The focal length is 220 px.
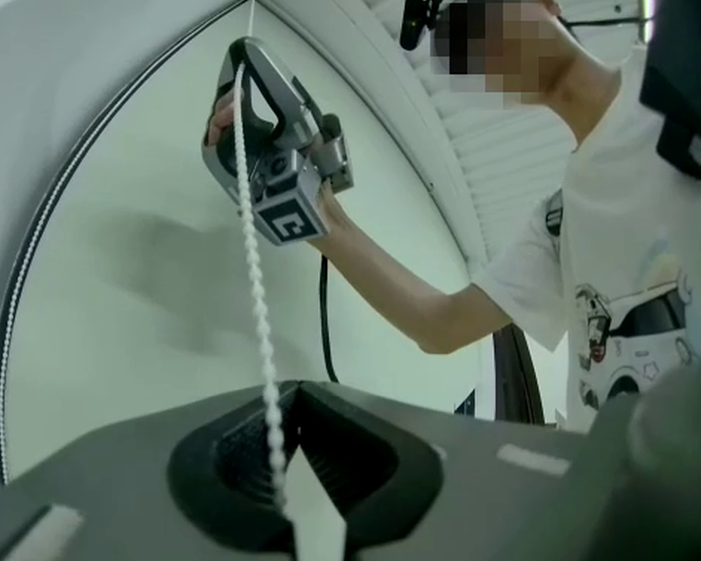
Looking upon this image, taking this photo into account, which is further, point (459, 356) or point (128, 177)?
point (459, 356)

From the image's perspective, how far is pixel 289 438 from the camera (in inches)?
3.45

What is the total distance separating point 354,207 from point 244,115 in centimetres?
47.9

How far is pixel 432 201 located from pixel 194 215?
1857 mm

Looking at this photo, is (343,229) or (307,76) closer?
(343,229)

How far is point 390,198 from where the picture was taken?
92.1 centimetres

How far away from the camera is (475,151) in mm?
1680

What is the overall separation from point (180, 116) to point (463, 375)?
5.920ft

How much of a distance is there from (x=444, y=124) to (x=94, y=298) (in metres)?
2.01

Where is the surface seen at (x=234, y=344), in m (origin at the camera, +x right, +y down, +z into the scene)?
(-0.147, 0.085, 0.260)

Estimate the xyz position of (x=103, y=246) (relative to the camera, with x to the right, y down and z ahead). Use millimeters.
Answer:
(-251, -35, 145)

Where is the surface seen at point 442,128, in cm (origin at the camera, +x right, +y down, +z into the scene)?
(72.9, -110.5, 148.4)

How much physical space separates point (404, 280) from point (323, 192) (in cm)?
15.3

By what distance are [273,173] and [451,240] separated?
229.2cm

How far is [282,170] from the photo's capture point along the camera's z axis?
6.71 inches

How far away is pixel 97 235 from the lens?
0.457 ft

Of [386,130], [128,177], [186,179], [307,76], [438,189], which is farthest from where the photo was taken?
[438,189]

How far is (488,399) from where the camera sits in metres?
2.22

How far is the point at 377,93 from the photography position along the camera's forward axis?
99.6 cm

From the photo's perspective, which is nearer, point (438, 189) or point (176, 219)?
point (176, 219)

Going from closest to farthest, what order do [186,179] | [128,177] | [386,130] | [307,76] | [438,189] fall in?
[128,177] < [186,179] < [307,76] < [386,130] < [438,189]

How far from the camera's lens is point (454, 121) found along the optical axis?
4.680 ft

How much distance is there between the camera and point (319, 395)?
8.9 centimetres
